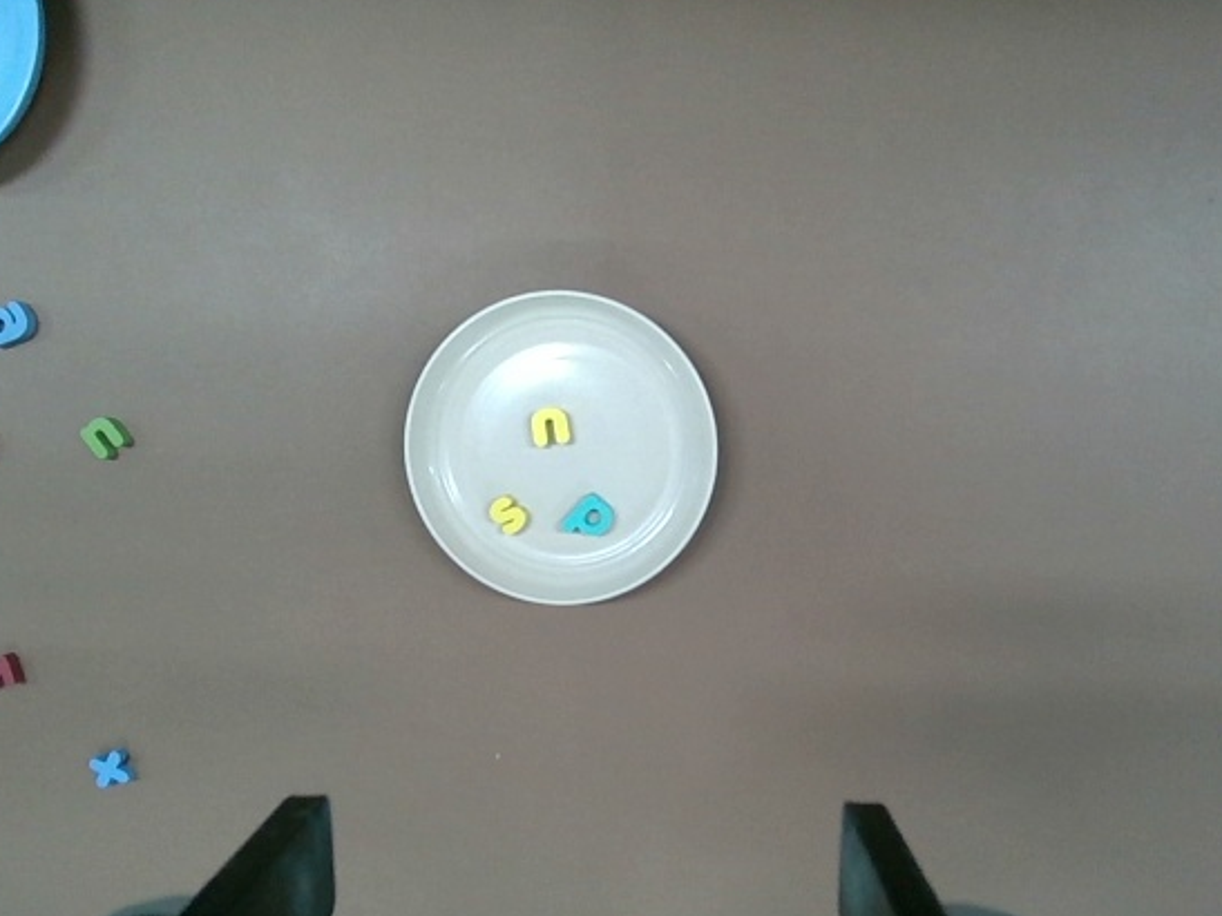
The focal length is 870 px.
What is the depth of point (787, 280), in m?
0.55
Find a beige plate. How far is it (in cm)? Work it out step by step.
Position in the image: (624, 392)
Opposite edges: (403, 447), (718, 447)
Apparent size = 718 − 403 = 315 px
Actual size ≈ 20.0 cm
Depth = focal length × actual size ÷ apparent size = 870 × 20.0 ÷ 315 = 55.2 cm
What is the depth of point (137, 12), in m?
0.54
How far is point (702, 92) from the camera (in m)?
0.53
